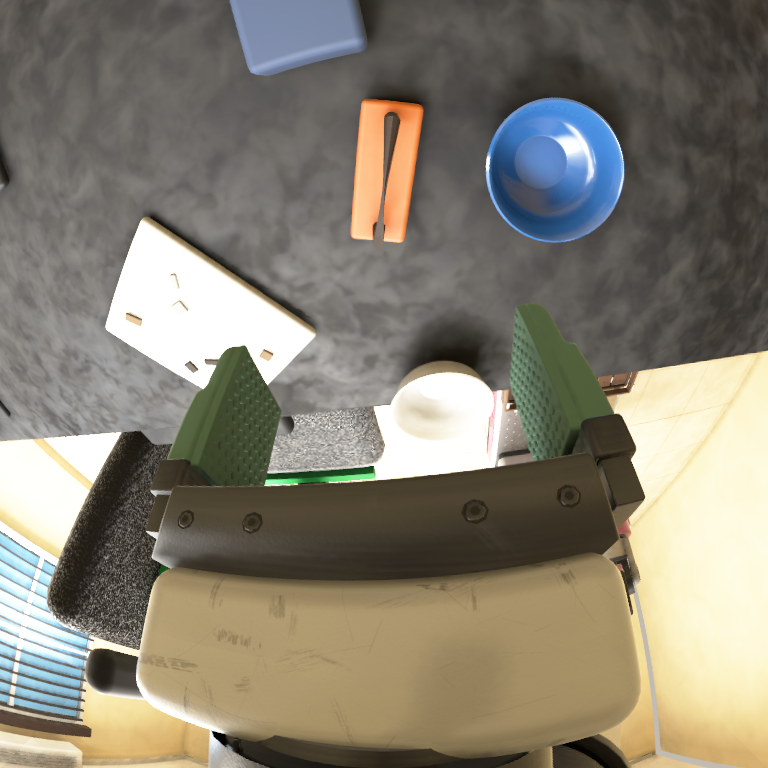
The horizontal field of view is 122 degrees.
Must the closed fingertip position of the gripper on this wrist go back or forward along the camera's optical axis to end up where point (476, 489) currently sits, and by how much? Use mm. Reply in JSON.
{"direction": "back", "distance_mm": 68}

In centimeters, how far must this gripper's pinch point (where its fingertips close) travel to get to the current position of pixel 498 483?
7.6

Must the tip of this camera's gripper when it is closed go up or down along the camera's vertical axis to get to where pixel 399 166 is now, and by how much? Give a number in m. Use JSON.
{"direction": "up", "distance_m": 0.173}

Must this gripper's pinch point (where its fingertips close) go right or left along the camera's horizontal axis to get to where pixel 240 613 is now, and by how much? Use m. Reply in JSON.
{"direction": "left", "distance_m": 0.025}

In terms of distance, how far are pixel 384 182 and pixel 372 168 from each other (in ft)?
0.14

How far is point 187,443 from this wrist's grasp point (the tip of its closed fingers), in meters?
0.07

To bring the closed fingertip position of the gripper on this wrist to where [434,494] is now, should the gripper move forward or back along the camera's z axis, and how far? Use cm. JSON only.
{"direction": "back", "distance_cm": 6.7}

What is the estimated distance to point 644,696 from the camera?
1.92 metres

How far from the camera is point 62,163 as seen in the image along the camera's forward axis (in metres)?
0.23

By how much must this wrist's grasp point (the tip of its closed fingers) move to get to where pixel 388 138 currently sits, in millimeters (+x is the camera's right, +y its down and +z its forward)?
(3, -165, 81)

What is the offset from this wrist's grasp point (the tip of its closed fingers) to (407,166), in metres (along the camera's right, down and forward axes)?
(0.020, -0.173, 0.131)

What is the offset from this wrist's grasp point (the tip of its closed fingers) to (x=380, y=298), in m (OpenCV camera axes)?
(-0.004, -0.085, 0.249)

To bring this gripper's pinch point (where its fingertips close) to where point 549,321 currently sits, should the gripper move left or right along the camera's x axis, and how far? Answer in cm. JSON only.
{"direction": "right", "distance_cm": 5.1}

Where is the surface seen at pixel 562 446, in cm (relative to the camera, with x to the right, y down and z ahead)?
(4.5, 1.6, 8.2)

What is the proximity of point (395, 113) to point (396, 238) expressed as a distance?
0.379 feet

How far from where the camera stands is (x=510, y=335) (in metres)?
0.41

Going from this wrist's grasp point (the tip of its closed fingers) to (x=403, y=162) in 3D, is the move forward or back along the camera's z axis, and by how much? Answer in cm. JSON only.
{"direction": "forward", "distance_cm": 12.8}

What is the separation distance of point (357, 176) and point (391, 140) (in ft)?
0.20

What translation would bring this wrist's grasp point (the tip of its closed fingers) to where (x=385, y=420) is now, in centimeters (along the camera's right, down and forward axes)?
(0.7, 18.1, 157.1)

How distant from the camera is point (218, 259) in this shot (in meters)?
0.34
